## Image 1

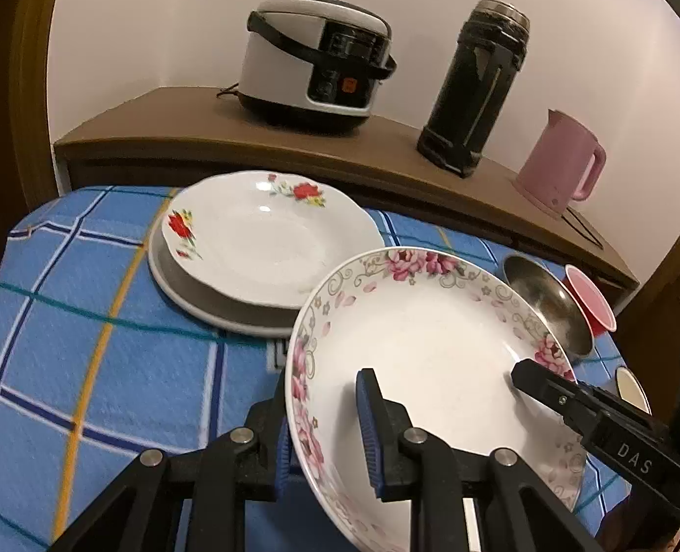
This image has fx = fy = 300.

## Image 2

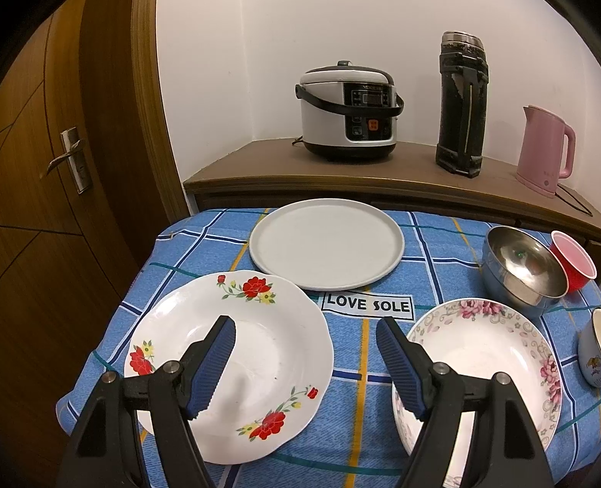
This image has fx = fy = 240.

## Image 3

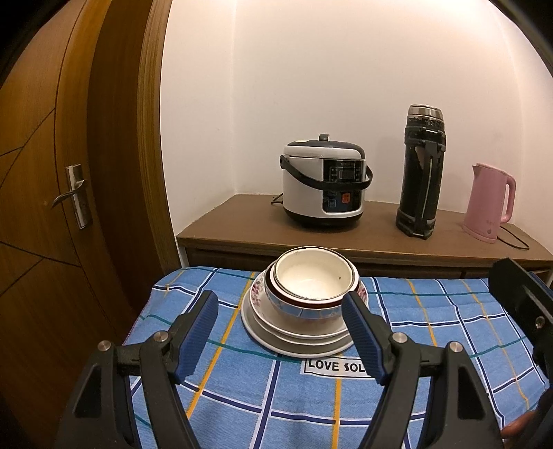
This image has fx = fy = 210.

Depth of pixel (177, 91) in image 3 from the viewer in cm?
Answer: 36.3 cm
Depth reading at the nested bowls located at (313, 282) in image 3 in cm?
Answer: 28.1 cm
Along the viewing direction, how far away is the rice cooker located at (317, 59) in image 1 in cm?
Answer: 30.0 cm
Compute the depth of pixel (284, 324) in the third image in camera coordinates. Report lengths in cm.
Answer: 24.2 cm
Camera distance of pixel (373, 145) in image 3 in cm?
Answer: 65.2 cm
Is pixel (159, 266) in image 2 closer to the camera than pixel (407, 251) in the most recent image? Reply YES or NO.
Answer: YES
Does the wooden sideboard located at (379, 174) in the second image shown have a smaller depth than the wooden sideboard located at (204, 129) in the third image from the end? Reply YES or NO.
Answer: NO
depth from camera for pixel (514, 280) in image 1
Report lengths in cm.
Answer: 26.5 cm
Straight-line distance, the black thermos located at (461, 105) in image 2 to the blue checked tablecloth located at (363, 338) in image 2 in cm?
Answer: 46.3 cm
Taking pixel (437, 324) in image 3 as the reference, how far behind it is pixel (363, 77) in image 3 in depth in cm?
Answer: 29.4 cm
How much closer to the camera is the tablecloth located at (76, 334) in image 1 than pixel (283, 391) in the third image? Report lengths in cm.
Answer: 5.9 cm
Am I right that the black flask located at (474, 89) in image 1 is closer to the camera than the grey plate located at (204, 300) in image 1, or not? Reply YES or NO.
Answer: NO
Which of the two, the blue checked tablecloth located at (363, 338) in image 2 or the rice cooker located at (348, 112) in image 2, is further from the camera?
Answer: the rice cooker
